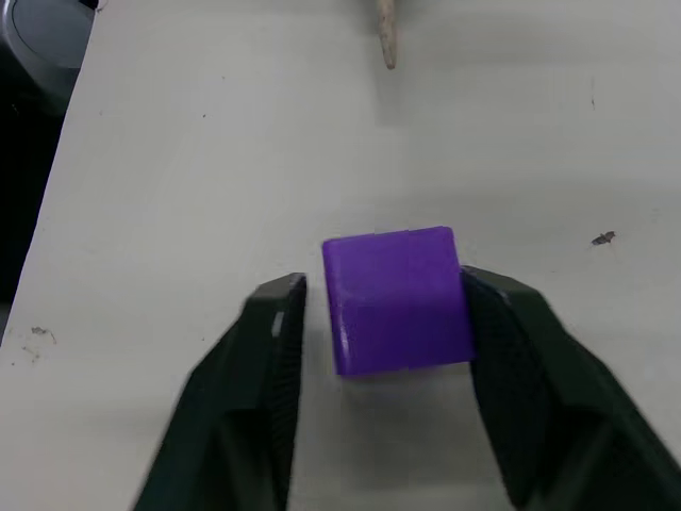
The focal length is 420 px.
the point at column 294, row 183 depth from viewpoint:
12.0 cm
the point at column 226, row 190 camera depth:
12.0 cm
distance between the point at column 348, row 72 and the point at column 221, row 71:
4.1 cm
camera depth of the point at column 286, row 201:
11.8 cm
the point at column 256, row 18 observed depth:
14.0 cm
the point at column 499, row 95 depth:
12.9 cm
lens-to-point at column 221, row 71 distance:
13.3 cm
